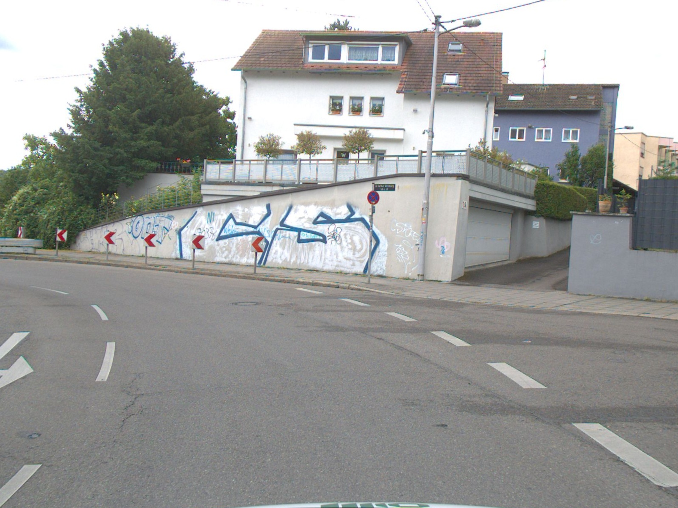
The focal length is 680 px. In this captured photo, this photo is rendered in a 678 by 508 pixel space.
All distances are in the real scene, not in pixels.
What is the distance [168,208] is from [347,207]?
37.3 feet

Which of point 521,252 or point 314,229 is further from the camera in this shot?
point 521,252

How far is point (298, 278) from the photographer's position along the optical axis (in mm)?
22182

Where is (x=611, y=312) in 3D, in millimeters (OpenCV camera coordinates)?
(6160, 1255, 15461)

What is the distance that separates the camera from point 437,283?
22.1m

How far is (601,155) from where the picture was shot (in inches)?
1883

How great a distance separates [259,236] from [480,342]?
18.3 metres

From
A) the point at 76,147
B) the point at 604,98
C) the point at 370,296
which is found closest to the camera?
the point at 370,296

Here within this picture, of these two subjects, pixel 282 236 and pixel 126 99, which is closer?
pixel 282 236

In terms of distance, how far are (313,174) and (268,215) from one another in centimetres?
247

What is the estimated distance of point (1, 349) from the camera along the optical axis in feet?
32.7

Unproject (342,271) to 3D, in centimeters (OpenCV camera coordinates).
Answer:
(13, 63, 2519)

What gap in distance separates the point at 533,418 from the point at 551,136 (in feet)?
166

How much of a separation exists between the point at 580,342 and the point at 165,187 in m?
29.8

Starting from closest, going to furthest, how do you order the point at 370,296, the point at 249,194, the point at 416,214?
1. the point at 370,296
2. the point at 416,214
3. the point at 249,194

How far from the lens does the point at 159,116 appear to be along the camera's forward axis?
37.6 metres

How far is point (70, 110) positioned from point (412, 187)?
69.3ft

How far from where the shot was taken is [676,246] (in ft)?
59.4

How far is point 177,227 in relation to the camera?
3155 cm

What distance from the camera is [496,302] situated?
17.3 m

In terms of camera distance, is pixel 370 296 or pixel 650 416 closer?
pixel 650 416

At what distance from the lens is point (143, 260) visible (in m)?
31.5

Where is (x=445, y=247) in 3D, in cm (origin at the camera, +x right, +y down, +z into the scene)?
(351, -21, 2261)
